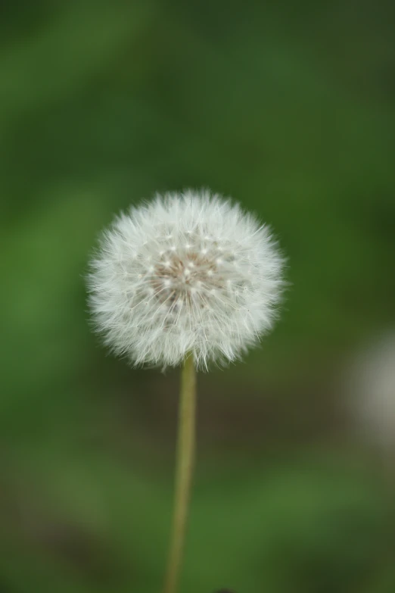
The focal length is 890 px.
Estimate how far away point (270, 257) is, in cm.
21.2
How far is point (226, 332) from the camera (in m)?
0.20
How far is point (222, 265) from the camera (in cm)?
20.0
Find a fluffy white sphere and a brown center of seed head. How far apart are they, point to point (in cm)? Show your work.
Fluffy white sphere: at (185, 281), depth: about 19.7 cm
Brown center of seed head: at (184, 278), depth: about 19.7 cm
Difference across the image: about 0.1 cm
Depth difference = 19.7 - 19.7 = 0.0 cm
Distance = sqrt(difference across the image^2 + depth difference^2) = sqrt(0.1^2 + 0.0^2) = 0.1 cm
